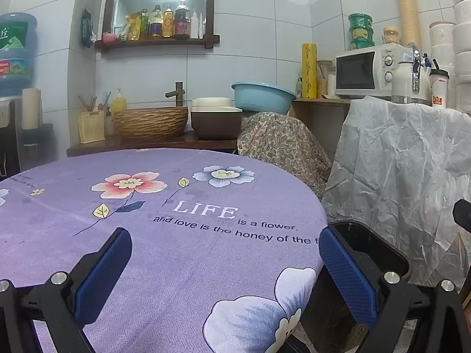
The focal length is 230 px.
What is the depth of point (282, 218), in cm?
33.6
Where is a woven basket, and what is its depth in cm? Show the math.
Location: (151, 123)
Edge pixels: (150, 108), (152, 141)
Size in the image = √((152 − 150)² + (141 − 108)²) = 33 px
Actual size ≈ 14.6 cm
Depth = focal length × actual size / size in the image = 230 × 14.6 / 33 = 101.8 cm
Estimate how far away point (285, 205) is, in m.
0.378
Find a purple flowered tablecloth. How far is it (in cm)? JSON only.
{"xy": [148, 220], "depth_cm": 32.0}
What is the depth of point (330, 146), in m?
1.370
